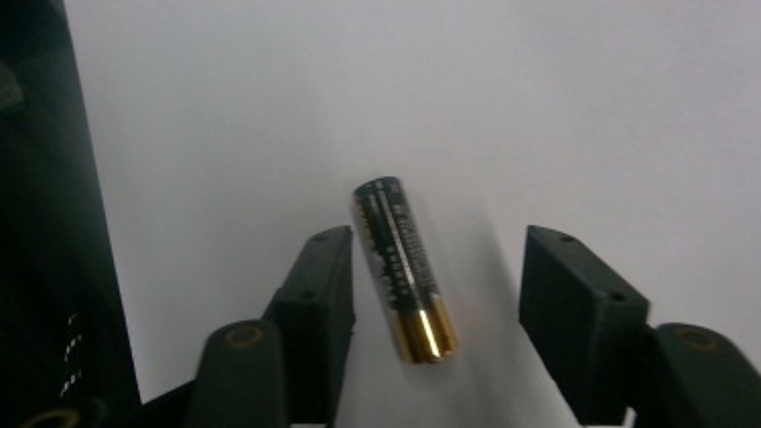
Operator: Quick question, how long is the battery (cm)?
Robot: ~4.9 centimetres
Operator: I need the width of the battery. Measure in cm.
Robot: ~1.4 centimetres
